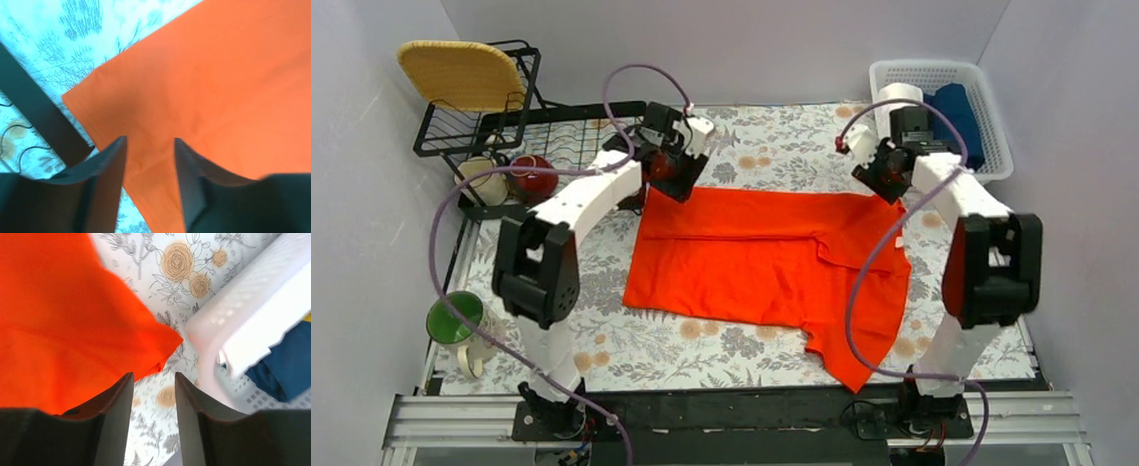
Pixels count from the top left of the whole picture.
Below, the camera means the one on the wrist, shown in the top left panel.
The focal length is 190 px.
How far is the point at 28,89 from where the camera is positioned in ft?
0.65

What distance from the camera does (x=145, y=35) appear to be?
0.22 meters

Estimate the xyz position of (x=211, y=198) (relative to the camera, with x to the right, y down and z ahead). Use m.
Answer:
(0.019, 0.026, 0.060)

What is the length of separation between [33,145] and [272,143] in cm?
32.6

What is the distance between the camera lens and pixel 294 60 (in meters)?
0.22

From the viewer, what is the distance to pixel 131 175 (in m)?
0.27

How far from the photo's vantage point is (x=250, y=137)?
24.6 centimetres

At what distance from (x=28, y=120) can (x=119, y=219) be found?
20.5 centimetres

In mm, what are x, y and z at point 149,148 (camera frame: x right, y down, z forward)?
(-2, 40, 258)

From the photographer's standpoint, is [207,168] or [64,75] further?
[64,75]

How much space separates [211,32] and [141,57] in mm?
86

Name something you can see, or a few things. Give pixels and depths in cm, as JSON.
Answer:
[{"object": "t-shirt", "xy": [218, 73], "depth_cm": 22.8}]

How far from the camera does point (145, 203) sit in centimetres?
27.7

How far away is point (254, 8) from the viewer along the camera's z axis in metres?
0.21

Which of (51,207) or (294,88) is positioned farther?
(294,88)

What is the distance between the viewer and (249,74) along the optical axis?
0.743 feet

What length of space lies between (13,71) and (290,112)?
0.32m

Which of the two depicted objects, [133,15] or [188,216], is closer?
[188,216]
